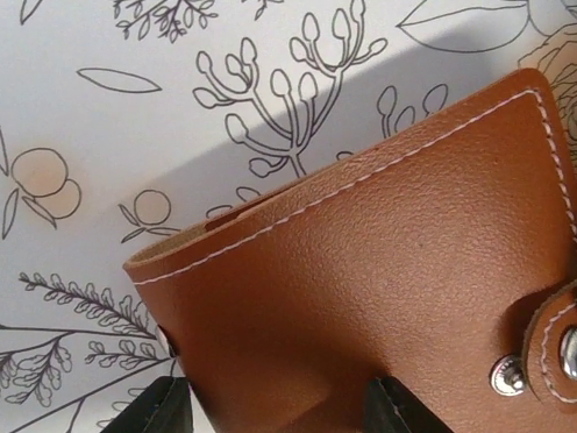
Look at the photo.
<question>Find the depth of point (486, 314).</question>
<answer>Approximately 3.7 inches.</answer>
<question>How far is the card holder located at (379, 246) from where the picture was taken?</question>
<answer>Close to 3.4 inches.</answer>
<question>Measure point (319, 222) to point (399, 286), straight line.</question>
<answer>approx 0.8 inches</answer>
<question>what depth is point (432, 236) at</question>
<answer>3.5 inches.</answer>
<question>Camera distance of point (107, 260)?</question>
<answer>3.7 inches, roughly.</answer>
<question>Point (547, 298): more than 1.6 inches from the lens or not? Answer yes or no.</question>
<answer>Yes</answer>
